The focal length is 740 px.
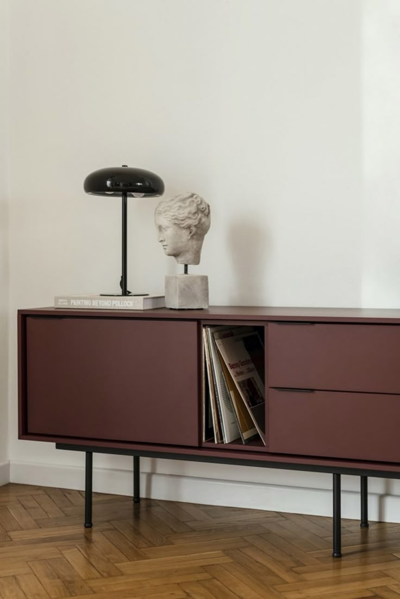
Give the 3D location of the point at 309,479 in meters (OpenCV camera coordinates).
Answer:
(0.41, 0.68, 2.79)

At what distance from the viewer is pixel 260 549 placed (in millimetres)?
2406

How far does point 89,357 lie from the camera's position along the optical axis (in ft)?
8.35

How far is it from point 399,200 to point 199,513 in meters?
1.38

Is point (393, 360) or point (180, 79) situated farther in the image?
point (180, 79)

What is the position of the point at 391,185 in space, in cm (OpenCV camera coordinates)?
(69, -41, 264)

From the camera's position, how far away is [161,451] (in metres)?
2.46

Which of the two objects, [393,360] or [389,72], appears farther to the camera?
[389,72]

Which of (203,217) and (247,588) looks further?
(203,217)

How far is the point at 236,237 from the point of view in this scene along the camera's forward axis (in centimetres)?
290

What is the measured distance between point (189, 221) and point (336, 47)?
2.83 feet

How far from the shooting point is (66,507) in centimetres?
291

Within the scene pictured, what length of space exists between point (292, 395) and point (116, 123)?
1.44m

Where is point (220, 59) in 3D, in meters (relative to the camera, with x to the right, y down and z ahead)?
(0.08, -0.94, 2.88)

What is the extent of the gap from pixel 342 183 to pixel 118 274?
993 mm

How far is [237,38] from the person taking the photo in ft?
9.36

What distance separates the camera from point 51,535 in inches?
101

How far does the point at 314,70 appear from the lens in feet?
9.00

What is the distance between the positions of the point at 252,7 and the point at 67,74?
85 cm

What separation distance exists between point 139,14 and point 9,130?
0.77 m

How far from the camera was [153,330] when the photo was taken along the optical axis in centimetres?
246
